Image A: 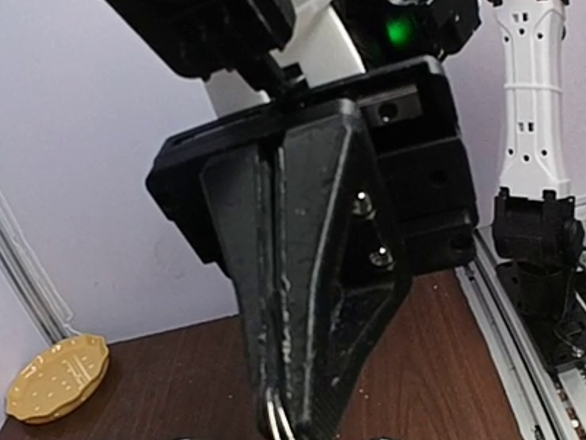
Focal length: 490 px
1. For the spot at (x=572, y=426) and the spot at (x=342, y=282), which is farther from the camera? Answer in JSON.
{"answer": "spot at (x=572, y=426)"}
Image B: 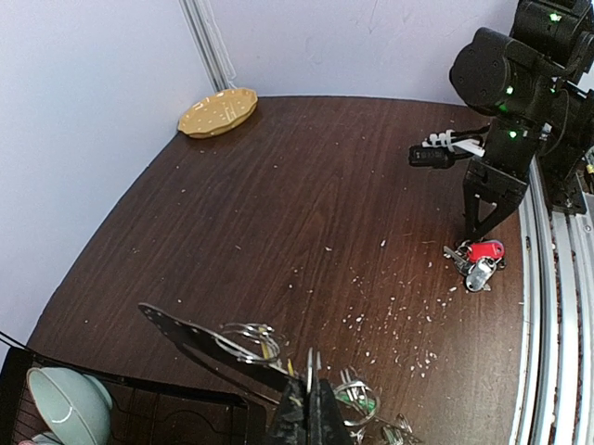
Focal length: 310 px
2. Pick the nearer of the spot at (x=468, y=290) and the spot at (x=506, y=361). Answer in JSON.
{"answer": "spot at (x=506, y=361)"}
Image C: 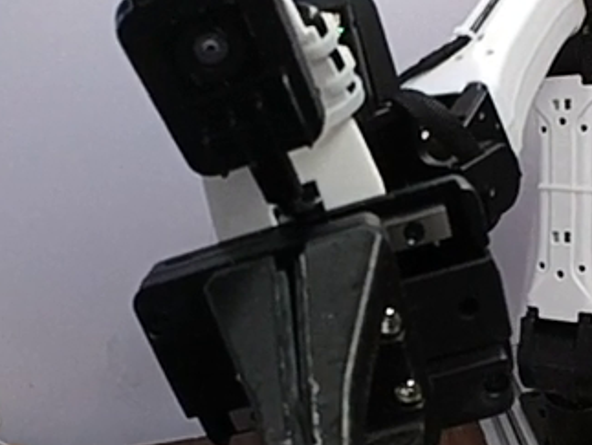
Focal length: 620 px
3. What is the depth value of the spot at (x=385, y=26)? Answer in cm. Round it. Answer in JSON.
{"answer_cm": 62}
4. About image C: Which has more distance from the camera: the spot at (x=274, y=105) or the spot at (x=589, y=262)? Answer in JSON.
{"answer": "spot at (x=589, y=262)"}
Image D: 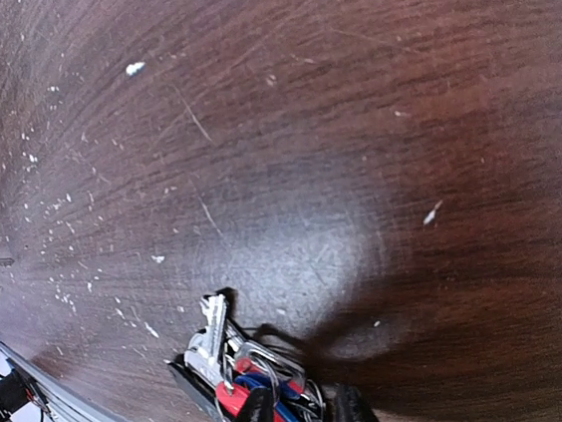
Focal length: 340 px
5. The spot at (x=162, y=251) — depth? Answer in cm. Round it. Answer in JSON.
{"answer_cm": 11}
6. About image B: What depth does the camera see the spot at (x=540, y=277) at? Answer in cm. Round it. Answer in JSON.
{"answer_cm": 30}
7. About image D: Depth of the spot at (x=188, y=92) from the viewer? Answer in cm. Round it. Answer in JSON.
{"answer_cm": 9}
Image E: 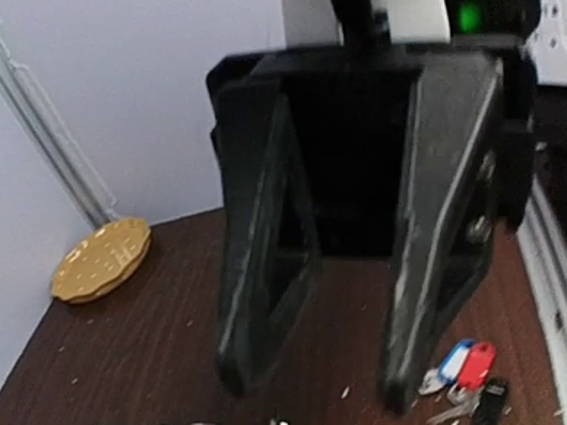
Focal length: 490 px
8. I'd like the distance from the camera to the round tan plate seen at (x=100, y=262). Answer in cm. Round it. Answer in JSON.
{"answer_cm": 77}
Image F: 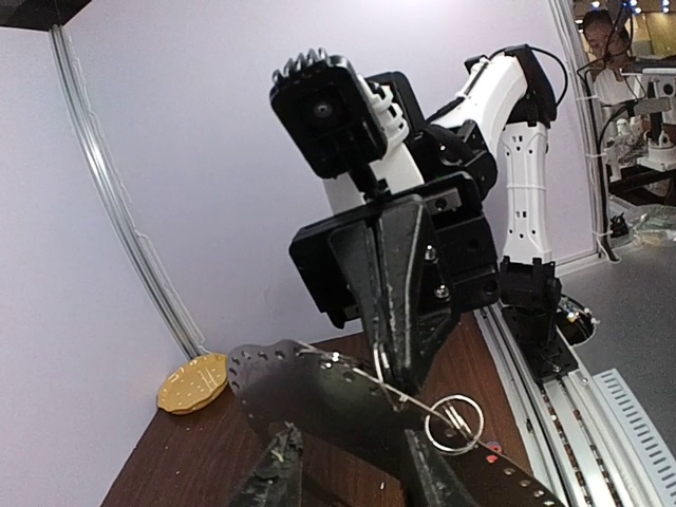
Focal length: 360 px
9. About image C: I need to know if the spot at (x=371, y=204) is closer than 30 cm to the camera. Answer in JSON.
{"answer": true}
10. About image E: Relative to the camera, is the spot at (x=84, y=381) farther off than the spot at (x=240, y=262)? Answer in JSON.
{"answer": true}
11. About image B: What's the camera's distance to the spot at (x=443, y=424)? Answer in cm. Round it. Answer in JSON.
{"answer_cm": 24}
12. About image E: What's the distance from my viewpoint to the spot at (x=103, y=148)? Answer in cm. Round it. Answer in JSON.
{"answer_cm": 82}
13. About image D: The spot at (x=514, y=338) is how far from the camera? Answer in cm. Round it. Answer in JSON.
{"answer_cm": 6}
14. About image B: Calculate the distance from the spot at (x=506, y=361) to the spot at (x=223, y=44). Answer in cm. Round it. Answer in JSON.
{"answer_cm": 85}
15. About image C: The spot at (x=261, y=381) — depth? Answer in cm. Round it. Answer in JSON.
{"answer_cm": 12}
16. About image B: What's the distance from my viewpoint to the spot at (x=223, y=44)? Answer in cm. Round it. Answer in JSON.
{"answer_cm": 68}
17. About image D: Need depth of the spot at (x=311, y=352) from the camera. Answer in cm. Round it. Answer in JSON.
{"answer_cm": 9}
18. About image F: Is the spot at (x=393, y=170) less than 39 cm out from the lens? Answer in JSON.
{"answer": true}
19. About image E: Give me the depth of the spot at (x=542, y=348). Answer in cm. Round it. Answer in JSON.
{"answer_cm": 36}
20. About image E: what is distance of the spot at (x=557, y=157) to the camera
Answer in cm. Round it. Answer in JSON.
{"answer_cm": 44}
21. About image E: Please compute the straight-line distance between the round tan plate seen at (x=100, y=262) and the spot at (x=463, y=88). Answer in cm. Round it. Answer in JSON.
{"answer_cm": 76}
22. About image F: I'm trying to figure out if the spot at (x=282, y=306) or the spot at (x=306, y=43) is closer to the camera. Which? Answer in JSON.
{"answer": "spot at (x=306, y=43)"}
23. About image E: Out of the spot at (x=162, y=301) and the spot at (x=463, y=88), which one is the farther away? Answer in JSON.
{"answer": "spot at (x=162, y=301)"}
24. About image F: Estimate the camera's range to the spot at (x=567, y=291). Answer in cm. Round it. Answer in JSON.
{"answer_cm": 58}
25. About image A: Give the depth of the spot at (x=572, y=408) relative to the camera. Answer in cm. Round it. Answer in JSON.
{"answer_cm": 37}
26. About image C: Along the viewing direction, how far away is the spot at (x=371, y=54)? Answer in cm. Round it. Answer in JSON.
{"answer_cm": 25}
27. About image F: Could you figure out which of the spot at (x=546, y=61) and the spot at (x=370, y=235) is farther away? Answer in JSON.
{"answer": "spot at (x=546, y=61)"}
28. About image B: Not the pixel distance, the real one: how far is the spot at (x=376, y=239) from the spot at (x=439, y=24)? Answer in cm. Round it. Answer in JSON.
{"answer_cm": 45}
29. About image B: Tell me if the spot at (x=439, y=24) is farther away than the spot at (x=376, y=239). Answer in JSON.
{"answer": true}
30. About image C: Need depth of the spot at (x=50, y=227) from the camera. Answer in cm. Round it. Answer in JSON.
{"answer_cm": 70}
